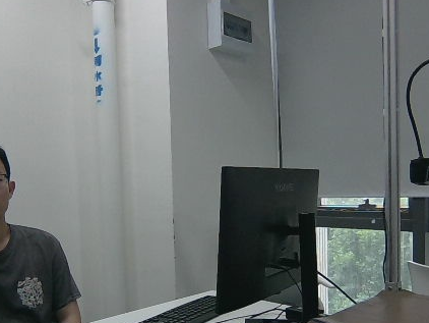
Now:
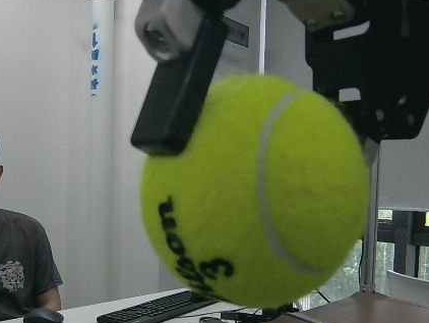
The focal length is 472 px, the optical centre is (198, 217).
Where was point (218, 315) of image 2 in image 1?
[241, 322]
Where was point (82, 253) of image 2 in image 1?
[97, 260]
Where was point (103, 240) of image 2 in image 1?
[117, 247]
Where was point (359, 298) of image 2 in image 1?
[386, 296]
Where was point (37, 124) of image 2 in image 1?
[44, 134]
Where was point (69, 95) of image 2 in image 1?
[74, 102]
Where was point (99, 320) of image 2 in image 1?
out of view
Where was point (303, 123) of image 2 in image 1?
moved
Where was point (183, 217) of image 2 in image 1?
moved
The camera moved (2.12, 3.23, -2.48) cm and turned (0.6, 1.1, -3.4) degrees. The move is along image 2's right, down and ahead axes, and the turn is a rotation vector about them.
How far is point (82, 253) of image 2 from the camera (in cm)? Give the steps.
In image 1: (97, 260)
Lens distortion: small
Corrected for the turn = (97, 260) rotated by (-0.6, -1.1, 3.4) degrees = (85, 259)
Shift in y = 259 - 253 = 6 px, too small to triangulate
Depth ~ 268.1 cm
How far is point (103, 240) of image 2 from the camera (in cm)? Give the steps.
In image 1: (117, 247)
Lens distortion: small
Corrected for the turn = (117, 247) rotated by (-0.6, -1.1, 3.4) degrees = (106, 247)
Shift in y = 247 - 240 = 7 px, too small to triangulate
Depth ~ 260.2 cm
